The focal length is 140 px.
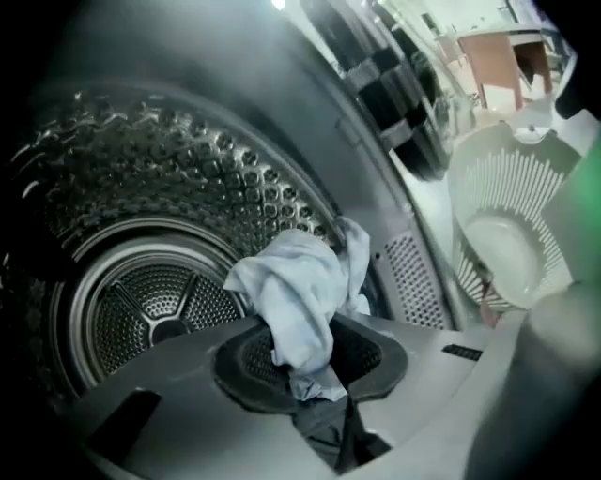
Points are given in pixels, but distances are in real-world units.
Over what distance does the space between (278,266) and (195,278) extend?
1.237 feet

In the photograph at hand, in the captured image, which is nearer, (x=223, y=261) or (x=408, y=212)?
(x=408, y=212)

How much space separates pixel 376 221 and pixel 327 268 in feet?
0.300

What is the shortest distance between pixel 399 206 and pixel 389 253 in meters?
0.054

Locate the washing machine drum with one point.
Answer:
(151,308)

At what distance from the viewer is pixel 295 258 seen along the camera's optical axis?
9.8 centimetres

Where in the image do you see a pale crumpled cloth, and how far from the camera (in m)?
[295,291], 0.081 m

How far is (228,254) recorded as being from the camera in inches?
15.46

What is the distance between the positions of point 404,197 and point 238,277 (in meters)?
0.174

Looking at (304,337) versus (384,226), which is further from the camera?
(384,226)

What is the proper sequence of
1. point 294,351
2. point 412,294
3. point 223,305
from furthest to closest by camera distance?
point 223,305
point 412,294
point 294,351

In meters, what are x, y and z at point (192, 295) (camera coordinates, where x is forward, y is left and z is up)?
(0.300, 0.297, -0.149)

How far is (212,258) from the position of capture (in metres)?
0.365

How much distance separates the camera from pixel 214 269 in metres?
0.363

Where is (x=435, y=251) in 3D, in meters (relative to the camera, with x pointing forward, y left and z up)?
(0.125, -0.144, -0.014)

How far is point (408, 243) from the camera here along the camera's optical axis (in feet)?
0.438

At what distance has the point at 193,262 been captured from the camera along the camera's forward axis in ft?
1.094

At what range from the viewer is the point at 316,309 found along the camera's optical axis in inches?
3.00

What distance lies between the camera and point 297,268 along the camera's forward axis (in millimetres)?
88
